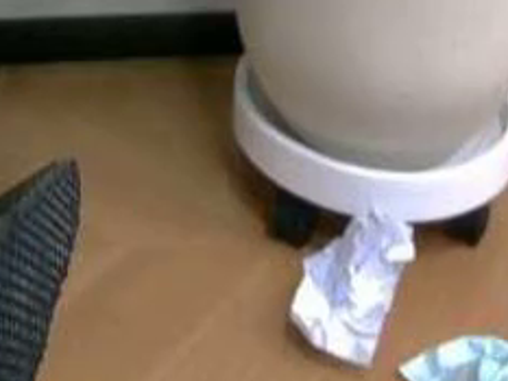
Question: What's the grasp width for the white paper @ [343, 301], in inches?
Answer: about 4.0 inches

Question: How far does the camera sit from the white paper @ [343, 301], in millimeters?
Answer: about 756 millimeters

